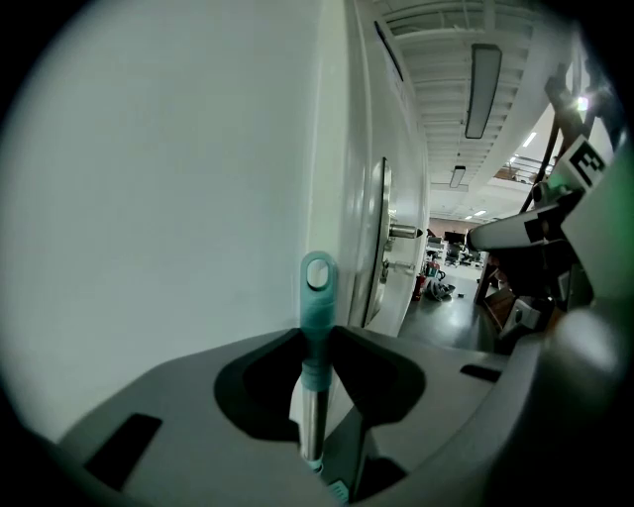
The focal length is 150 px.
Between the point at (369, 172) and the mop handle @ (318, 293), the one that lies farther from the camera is the point at (369, 172).
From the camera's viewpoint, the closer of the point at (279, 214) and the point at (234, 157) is the point at (234, 157).
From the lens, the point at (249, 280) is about 0.097m away.
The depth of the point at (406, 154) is 0.393m.
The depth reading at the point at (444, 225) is 5.445m.
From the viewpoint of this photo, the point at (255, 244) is 0.097m away.
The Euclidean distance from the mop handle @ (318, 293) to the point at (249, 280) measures 0.048m.
